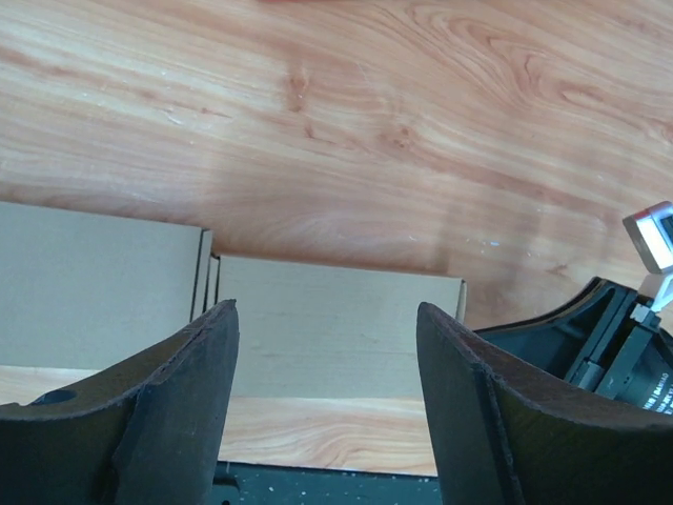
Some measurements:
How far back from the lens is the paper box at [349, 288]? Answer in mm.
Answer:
That's 311 mm.
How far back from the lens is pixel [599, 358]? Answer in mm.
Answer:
That's 270 mm.
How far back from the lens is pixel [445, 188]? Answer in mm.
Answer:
That's 377 mm.
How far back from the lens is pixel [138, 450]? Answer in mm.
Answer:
That's 70 mm.
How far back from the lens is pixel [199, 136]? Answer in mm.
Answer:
That's 318 mm.
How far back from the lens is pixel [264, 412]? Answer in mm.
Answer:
That's 348 mm.
